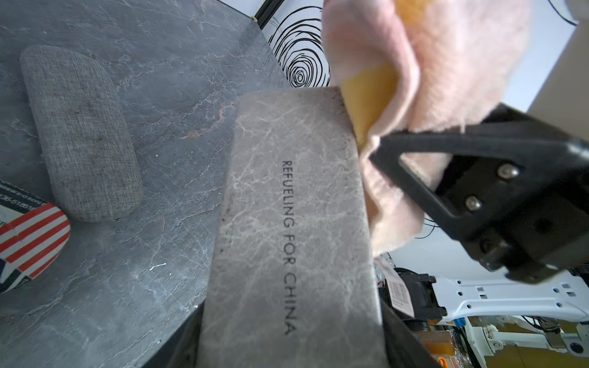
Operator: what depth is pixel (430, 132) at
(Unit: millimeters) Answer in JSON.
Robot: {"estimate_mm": 101}
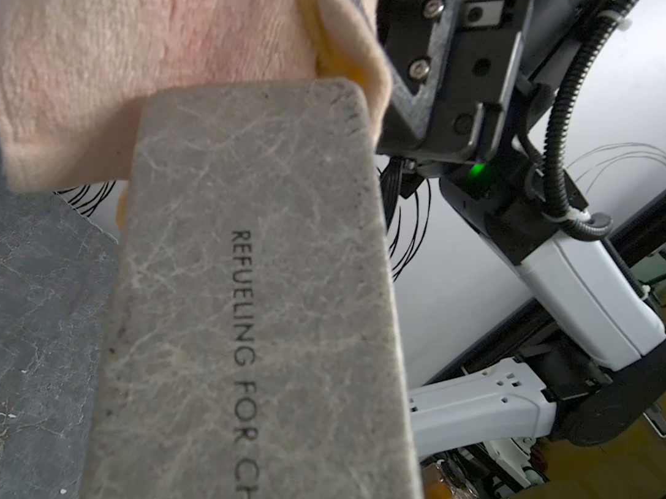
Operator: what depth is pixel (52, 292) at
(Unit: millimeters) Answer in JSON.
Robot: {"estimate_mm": 440}
